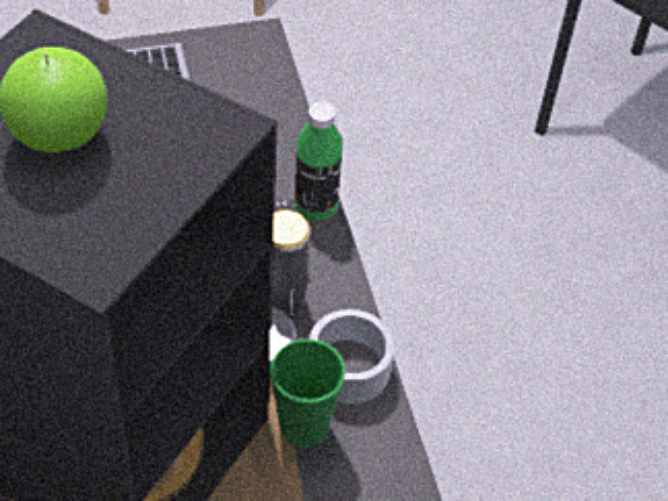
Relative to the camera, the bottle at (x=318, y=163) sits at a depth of 1.41 m.
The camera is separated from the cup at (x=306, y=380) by 1.28 m.
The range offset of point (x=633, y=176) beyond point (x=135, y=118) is 1.71 m.
